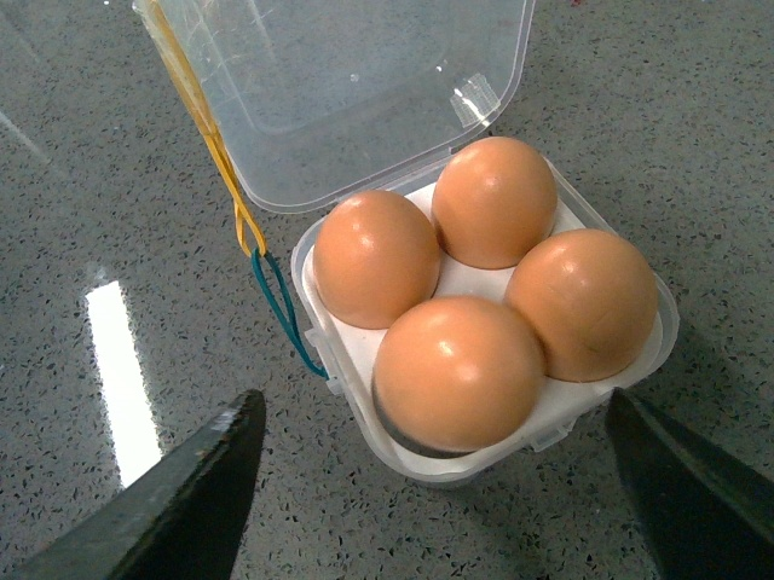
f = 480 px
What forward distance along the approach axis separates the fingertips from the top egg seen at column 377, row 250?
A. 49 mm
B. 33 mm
A. 49 mm

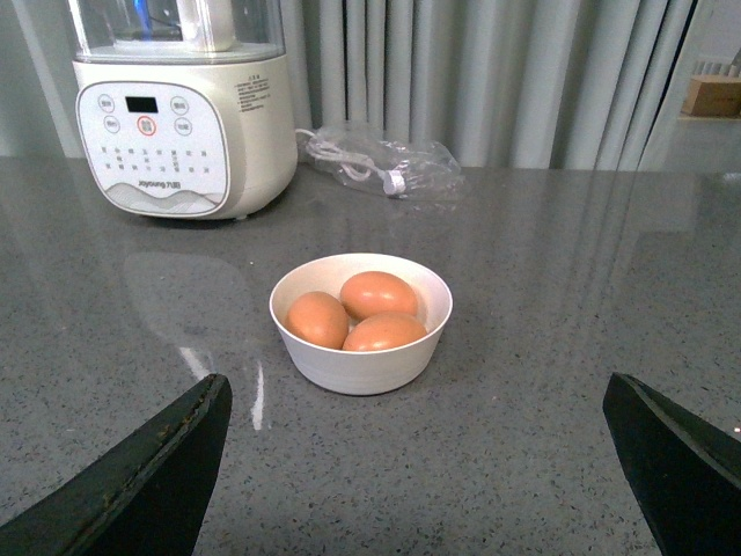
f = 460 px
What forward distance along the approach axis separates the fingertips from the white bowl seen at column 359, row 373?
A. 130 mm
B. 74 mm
A. 130 mm

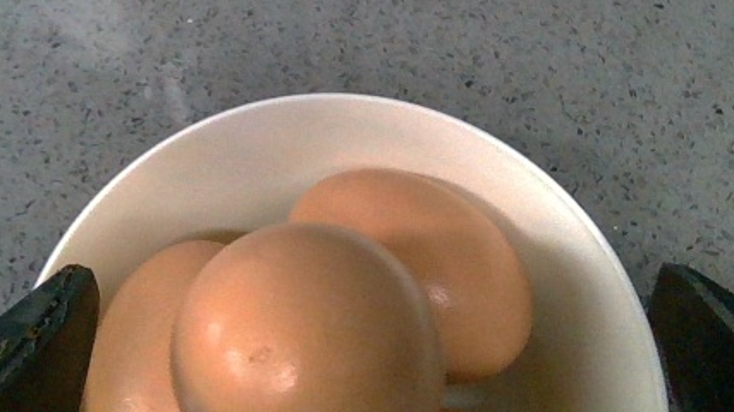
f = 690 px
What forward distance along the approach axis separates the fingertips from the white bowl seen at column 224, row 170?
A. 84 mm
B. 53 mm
B. 53 mm

